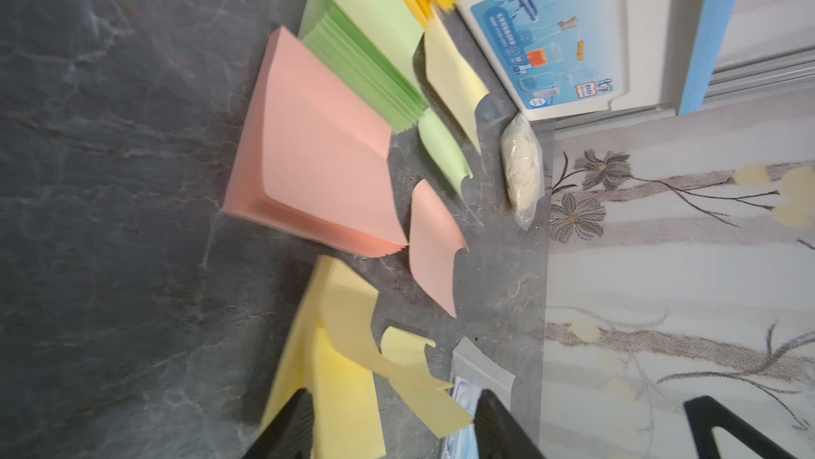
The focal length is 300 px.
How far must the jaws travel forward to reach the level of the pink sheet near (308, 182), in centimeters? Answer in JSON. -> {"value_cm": 5.3}
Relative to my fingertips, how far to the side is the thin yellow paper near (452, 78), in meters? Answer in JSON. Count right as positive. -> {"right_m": 0.055}
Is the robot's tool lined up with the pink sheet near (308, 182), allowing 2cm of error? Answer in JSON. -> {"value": false}
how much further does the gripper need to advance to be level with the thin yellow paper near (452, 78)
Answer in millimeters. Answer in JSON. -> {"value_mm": 228}
